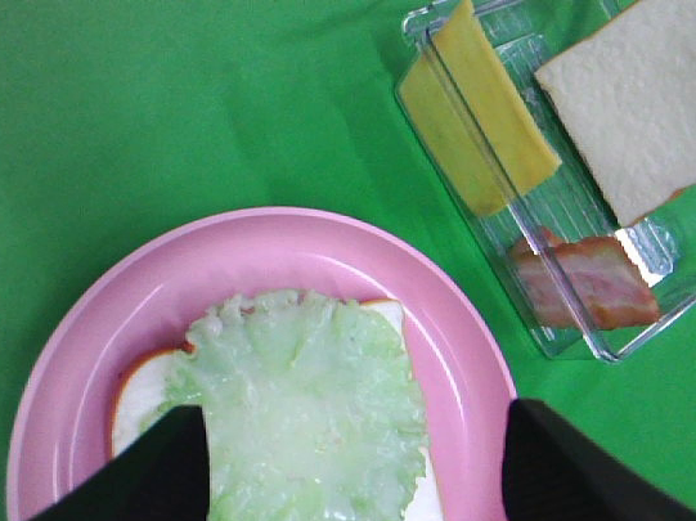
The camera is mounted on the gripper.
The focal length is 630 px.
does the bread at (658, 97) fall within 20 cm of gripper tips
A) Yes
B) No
B
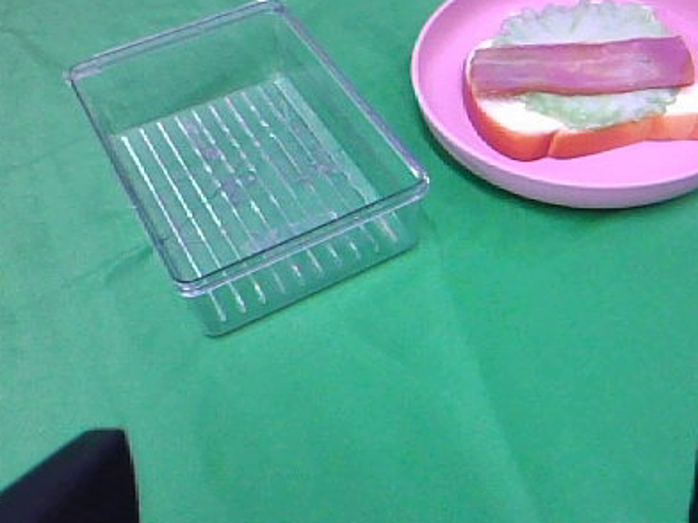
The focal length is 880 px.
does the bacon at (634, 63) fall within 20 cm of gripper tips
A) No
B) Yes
A
